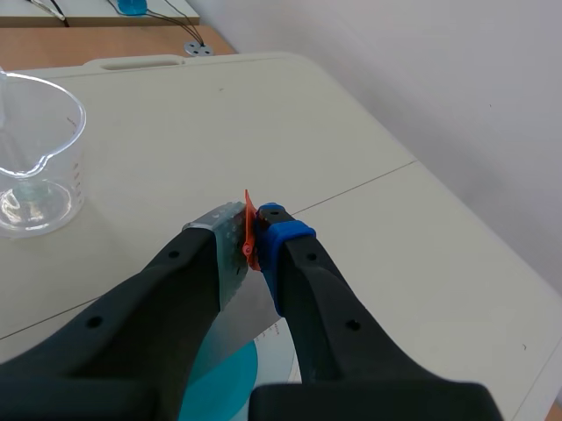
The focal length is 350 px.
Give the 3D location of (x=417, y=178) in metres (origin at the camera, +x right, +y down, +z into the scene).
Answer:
(0.169, -0.039, 0.443)

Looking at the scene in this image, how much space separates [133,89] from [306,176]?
217 mm

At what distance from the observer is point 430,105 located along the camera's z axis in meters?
0.58

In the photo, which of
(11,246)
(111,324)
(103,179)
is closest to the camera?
(111,324)

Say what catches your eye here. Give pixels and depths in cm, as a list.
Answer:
- orange handle [248, 229]: 12.7 cm

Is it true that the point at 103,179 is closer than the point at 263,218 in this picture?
No

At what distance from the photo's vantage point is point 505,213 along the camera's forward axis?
0.54 m

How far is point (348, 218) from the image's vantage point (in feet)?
1.19

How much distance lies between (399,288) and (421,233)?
0.09 metres

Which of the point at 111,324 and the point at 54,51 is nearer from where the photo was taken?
the point at 111,324

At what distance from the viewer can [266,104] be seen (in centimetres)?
44.0

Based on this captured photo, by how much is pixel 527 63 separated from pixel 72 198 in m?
0.56

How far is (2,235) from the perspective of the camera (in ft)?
0.80

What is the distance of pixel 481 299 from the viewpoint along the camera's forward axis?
0.35 m

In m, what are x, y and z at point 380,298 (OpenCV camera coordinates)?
(0.086, 0.082, 0.314)

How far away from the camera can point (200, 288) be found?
95mm

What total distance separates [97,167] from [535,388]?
44.2cm

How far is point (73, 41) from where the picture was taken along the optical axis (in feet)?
2.40
